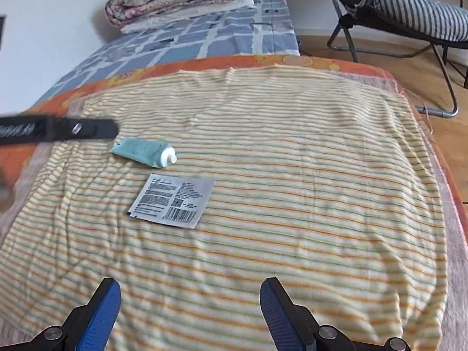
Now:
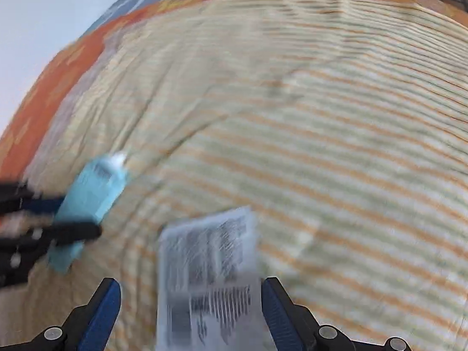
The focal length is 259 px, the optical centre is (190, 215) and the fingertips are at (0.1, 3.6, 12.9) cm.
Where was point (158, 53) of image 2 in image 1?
[116, 111]
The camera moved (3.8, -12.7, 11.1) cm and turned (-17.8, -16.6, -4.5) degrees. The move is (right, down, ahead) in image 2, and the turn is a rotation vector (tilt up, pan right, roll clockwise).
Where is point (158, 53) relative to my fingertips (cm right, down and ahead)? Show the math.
Same point in image 1: (116, 111)
Lens distortion: too large to triangulate
Estimated depth: about 23.9 cm
Right of the camera: about -3.5 cm
Down from the camera: about -17.4 cm
From the fingertips = (right, down, depth) - fingertips = (-3.5, -17.4, 23.9) - (0.1, 3.6, 12.9) = (-3.6, -21.0, 11.0) cm
Between the fingers? no
